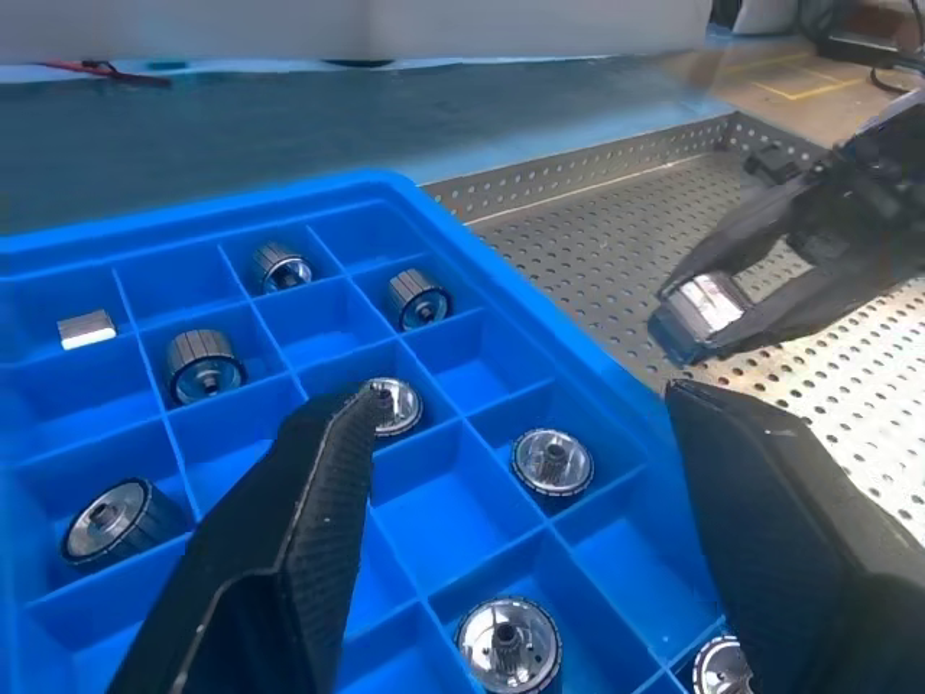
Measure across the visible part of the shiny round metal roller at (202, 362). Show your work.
True size: about 2.7 cm
Opposite edges: (167, 373), (232, 354)
Size in pixels = sqrt((232 - 167)^2 + (373 - 354)^2) = 68 px
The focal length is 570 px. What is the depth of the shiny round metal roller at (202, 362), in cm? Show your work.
Distance = focal length * true size / size in pixels = 570 * 2.7 / 68 = 22.6 cm
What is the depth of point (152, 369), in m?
0.25
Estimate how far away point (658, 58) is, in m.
0.84
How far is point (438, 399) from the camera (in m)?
0.24
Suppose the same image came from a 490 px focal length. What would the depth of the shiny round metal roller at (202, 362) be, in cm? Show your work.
Distance = focal length * true size / size in pixels = 490 * 2.7 / 68 = 19.5 cm
